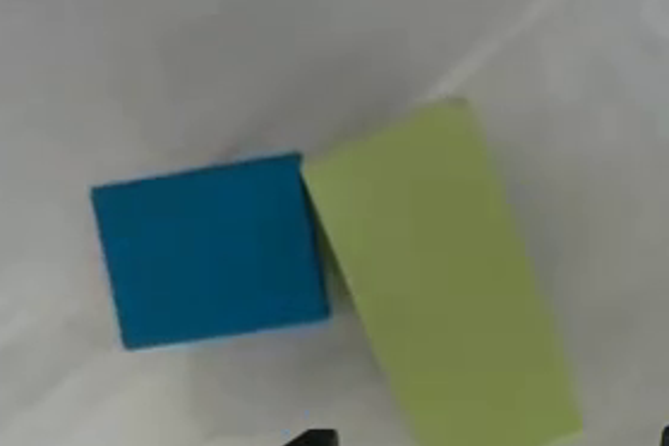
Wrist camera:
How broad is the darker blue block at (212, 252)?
Something like 37 mm.

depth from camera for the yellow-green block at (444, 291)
Roughly 131 mm.

